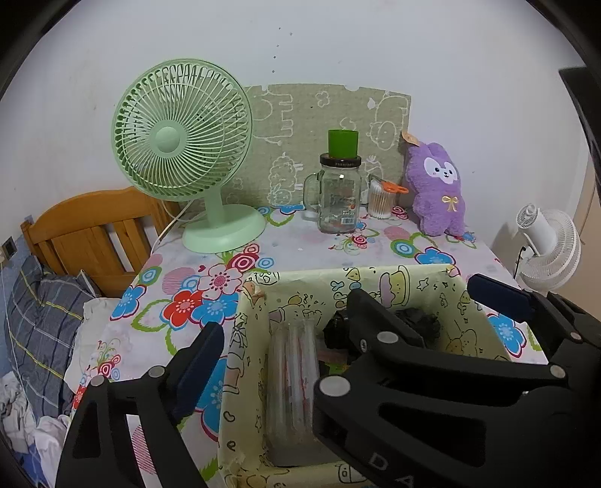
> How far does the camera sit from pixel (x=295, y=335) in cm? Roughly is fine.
19cm
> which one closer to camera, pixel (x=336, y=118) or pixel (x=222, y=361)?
pixel (x=222, y=361)
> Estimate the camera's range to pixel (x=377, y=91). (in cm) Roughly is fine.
38cm
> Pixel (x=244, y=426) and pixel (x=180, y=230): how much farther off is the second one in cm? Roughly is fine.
36cm
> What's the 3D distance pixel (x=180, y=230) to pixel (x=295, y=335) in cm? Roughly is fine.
41cm
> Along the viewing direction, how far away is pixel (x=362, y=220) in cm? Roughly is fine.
48cm
